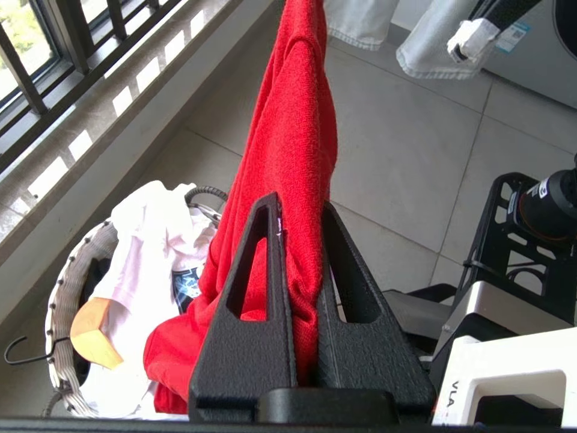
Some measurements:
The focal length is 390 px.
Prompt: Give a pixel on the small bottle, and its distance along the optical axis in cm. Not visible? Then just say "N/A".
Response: N/A

